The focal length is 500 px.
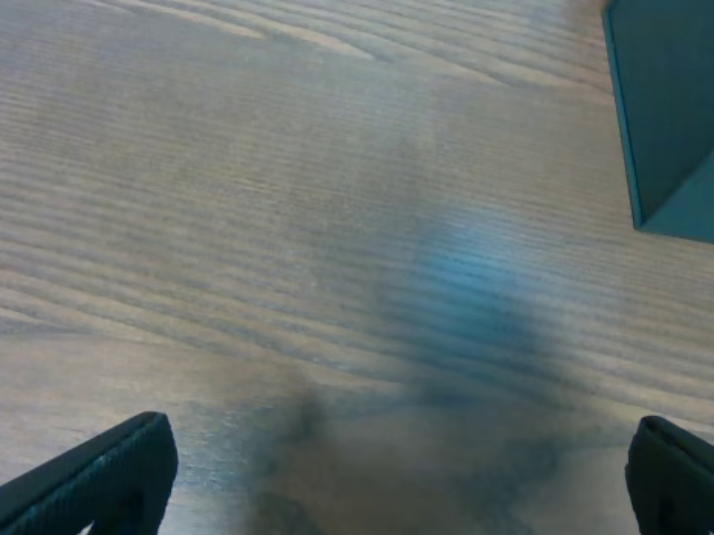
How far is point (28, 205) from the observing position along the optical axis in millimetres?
215

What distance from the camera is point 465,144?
0.248 metres

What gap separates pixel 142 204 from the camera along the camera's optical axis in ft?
0.718

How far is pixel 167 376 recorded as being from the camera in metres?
0.184

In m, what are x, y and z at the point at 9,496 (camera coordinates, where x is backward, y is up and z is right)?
(-0.066, -0.029, -0.044)

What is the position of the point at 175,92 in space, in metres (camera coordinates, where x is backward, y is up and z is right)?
(-0.252, 0.086, -0.089)

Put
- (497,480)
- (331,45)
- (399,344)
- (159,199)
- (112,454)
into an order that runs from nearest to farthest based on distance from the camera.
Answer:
(112,454) → (497,480) → (399,344) → (159,199) → (331,45)

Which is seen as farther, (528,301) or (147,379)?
(528,301)

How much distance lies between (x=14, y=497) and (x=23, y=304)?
153 mm

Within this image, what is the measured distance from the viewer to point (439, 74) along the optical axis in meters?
0.272

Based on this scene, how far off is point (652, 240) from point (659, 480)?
0.587ft

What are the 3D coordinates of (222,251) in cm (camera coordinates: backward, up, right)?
(-21.0, 0.7, -5.5)

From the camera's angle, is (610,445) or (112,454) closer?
(112,454)

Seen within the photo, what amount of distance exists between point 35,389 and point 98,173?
0.095m

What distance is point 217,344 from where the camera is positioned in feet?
0.627

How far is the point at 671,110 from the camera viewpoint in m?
0.216

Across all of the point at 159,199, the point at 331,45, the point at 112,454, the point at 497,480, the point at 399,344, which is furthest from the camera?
the point at 331,45

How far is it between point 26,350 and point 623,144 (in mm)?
286

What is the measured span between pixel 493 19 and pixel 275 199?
18.8 centimetres

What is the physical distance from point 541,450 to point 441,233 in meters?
0.098

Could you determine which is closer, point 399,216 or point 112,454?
point 112,454

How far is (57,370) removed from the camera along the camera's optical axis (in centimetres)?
18.3

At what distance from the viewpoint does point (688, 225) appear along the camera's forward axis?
0.218 meters
